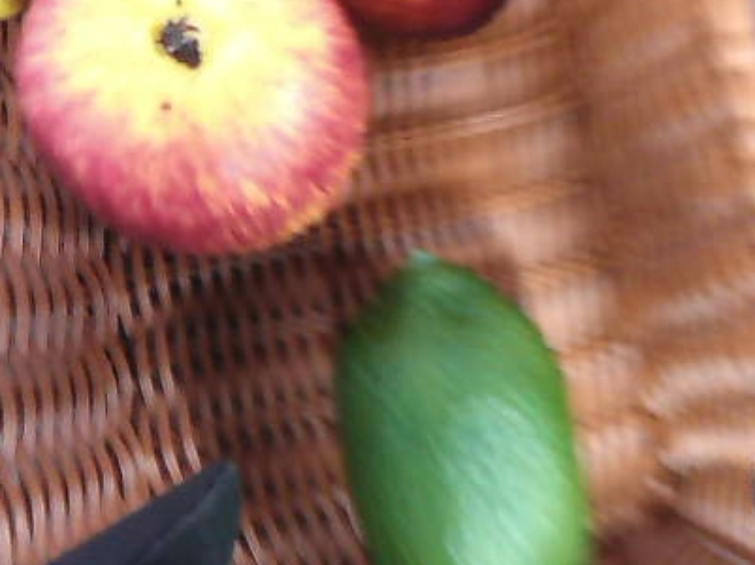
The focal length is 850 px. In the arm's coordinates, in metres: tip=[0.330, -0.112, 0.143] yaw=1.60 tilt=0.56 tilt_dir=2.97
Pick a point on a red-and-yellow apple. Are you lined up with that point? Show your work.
Red-and-yellow apple: pixel (192, 70)
Where the gripper would land: (475, 466)
Error right in the picture: about -0.057 m
Error up in the picture: about 0.077 m
Picture right, in the arm's axes = (cos(yaw), sin(yaw)) = (cos(1.60), sin(1.60)) = (-0.029, 1.000)
Picture up, in the arm's axes = (-sin(yaw), cos(yaw)) = (-1.000, -0.029)
Move = error right * picture right + error up * picture up = -0.057 * (-0.029, 1.000) + 0.077 * (-1.000, -0.029) = (-0.075, -0.059) m
Goal = tip + move = (0.330, -0.112) + (-0.075, -0.059) = (0.255, -0.171) m
Distance to move = sqrt((-0.075)^2 + (-0.059)^2) = 0.095 m
Lined up (within 0.02 m)? 0.095 >= 0.02, so no
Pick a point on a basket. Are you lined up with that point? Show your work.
Basket: pixel (597, 149)
Where the gripper would land: (475, 466)
Error right in the picture: about 0.038 m
Error up in the picture: about 0.085 m
Picture right, in the arm's axes = (cos(yaw), sin(yaw)) = (cos(1.60), sin(1.60)) = (-0.029, 1.000)
Picture up, in the arm's axes = (-sin(yaw), cos(yaw)) = (-1.000, -0.029)
Move = error right * picture right + error up * picture up = 0.038 * (-0.029, 1.000) + 0.085 * (-1.000, -0.029) = (-0.086, 0.036) m
Goal = tip + move = (0.330, -0.112) + (-0.086, 0.036) = (0.244, -0.076) m
Distance to move = sqrt((-0.086)^2 + 0.036^2) = 0.093 m
Lined up (within 0.02 m)? 0.093 >= 0.02, so no
